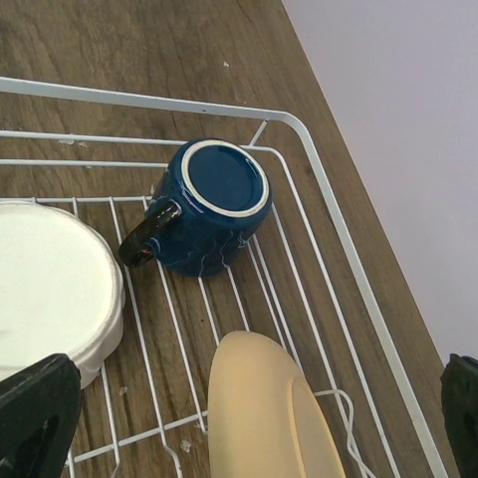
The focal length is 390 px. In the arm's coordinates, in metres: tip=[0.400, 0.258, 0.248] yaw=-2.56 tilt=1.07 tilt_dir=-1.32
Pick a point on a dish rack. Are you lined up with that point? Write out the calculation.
Dish rack: at (114, 450)
Going straight down, the gripper lands at: (92, 435)
Gap right in the picture ≈ 0.016 m
Gap up in the picture ≈ -0.009 m
Picture right, in the arm's axes = (cos(yaw), sin(yaw)) = (cos(-2.56), sin(-2.56)) = (-0.836, -0.549)
Picture up, in the arm's axes = (-sin(yaw), cos(yaw)) = (0.549, -0.836)
Move = gap right · picture right + gap up · picture up = 0.016 · (-0.836, -0.549) + (-0.009) · (0.549, -0.836) = (-0.018, -0.001) m
New position = tip + move = (0.400, 0.258) + (-0.018, -0.001) = (0.382, 0.257) m
Distance to move = √((-0.018)² + (-0.001)²) = 0.018 m
Lined up (within 0.02 m)? 0.018 < 0.02, so yes
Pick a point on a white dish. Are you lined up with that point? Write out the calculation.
White dish: at (30, 279)
Going straight down, the gripper lands at: (92, 435)
Gap right in the picture ≈ -0.063 m
Gap up in the picture ≈ 0.079 m
Picture right, in the arm's axes = (cos(yaw), sin(yaw)) = (cos(-2.56), sin(-2.56)) = (-0.836, -0.549)
Picture up, in the arm's axes = (-sin(yaw), cos(yaw)) = (0.549, -0.836)
Move = gap right · picture right + gap up · picture up = -0.063 · (-0.836, -0.549) + 0.079 · (0.549, -0.836) = (0.096, -0.031) m
New position = tip + move = (0.400, 0.258) + (0.096, -0.031) = (0.496, 0.227) m
Distance to move = √(0.096² + (-0.031)²) = 0.101 m
Lined up (within 0.02 m)? 0.101 ≥ 0.02, so no
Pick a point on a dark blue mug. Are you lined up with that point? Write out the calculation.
Dark blue mug: at (211, 201)
Going straight down, the gripper lands at: (92, 435)
Gap right in the picture ≈ 0.032 m
Gap up in the picture ≈ 0.143 m
Picture right, in the arm's axes = (cos(yaw), sin(yaw)) = (cos(-2.56), sin(-2.56)) = (-0.836, -0.549)
Picture up, in the arm's axes = (-sin(yaw), cos(yaw)) = (0.549, -0.836)
Move = gap right · picture right + gap up · picture up = 0.032 · (-0.836, -0.549) + 0.143 · (0.549, -0.836) = (0.052, -0.137) m
New position = tip + move = (0.400, 0.258) + (0.052, -0.137) = (0.452, 0.121) m
Distance to move = √(0.052² + (-0.137)²) = 0.147 m
Lined up (within 0.02 m)? 0.147 ≥ 0.02, so no
